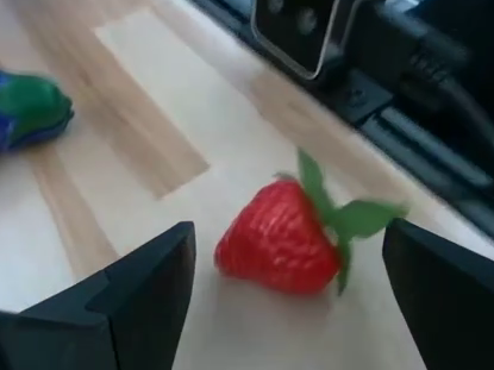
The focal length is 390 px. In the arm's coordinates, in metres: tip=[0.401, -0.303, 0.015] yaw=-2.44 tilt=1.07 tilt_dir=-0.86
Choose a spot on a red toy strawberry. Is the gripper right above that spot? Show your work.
Red toy strawberry: pixel (283, 249)
Going straight down, the gripper lands at: (287, 236)
Error right in the picture ≈ -0.001 m
Error up in the picture ≈ -0.008 m
Picture right, in the arm's axes = (cos(yaw), sin(yaw)) = (cos(-2.44), sin(-2.44)) = (-0.764, -0.645)
Picture up, in the arm's axes = (-sin(yaw), cos(yaw)) = (0.645, -0.764)
Move = error right · picture right + error up · picture up = -0.001 · (-0.764, -0.645) + (-0.008) · (0.645, -0.764) = (-0.004, 0.007) m
New position = tip + move = (0.401, -0.303) + (-0.004, 0.007) = (0.397, -0.296) m
Length of the move = √((-0.004)² + 0.007²) = 0.008 m
Lined up (within 0.02 m)? 0.008 < 0.02, so yes
